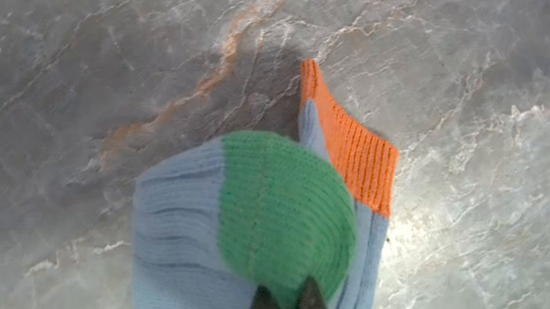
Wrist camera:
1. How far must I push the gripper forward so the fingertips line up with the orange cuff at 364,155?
8.3 cm.
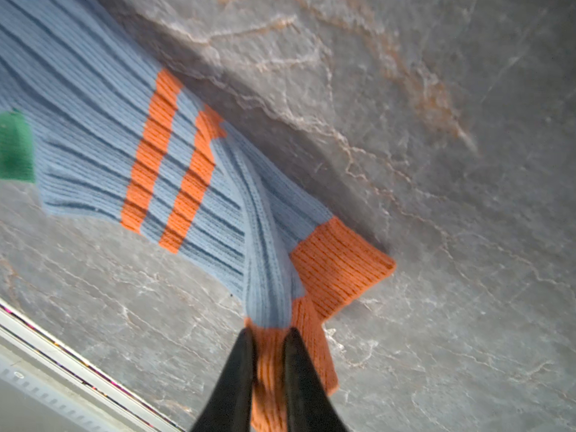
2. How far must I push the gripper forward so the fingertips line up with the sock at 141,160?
4.0 cm.
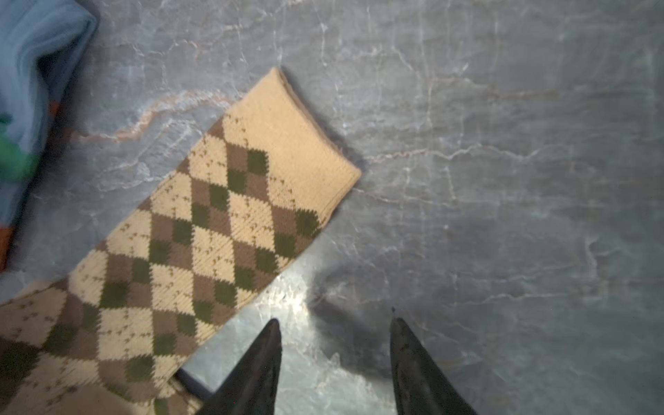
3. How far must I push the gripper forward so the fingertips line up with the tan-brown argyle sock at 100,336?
2.3 cm.
